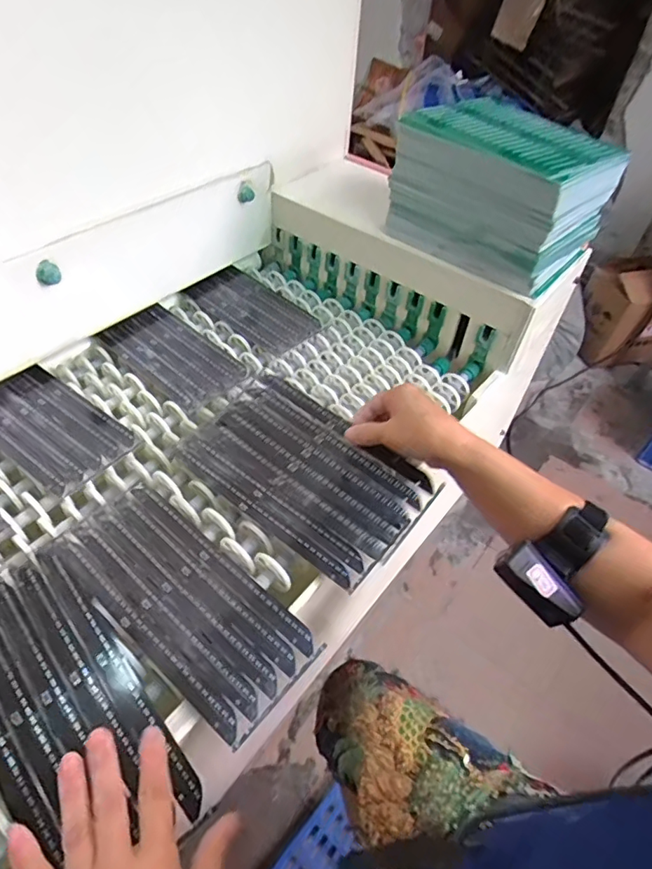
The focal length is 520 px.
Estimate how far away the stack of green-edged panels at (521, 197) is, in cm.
61.8
